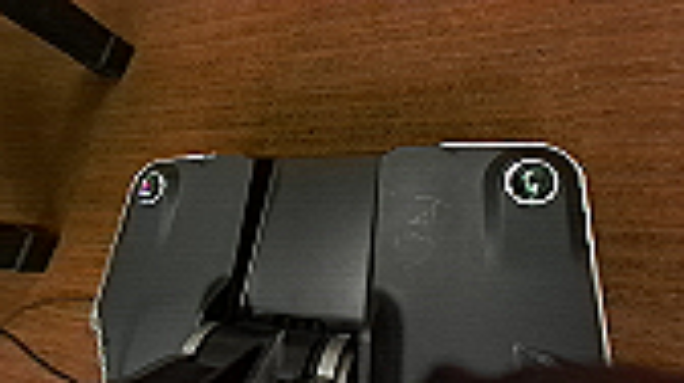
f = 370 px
Would you say the point at <315, 270> or the point at <185, 55> is farther from the camera?
A. the point at <185, 55>
B. the point at <315, 270>
A
how far the dark bar at <71, 38> from the point at <315, 270>
A. 906 mm
B. 1280 mm
A
Depth estimate for the point at <453, 75>, please.
A. 737 mm
B. 2590 mm
C. 1381 mm
A
Tell me the distance from the camera to the dark bar at <71, 38>.
A. 914 mm
B. 1614 mm
A
Has the point at <83, 169> got more than 500 mm of space between it and the camera?
A. Yes
B. No
A
Tell me the distance from the viewpoint to the point at <531, 26>.
A. 717 mm
B. 332 mm
A
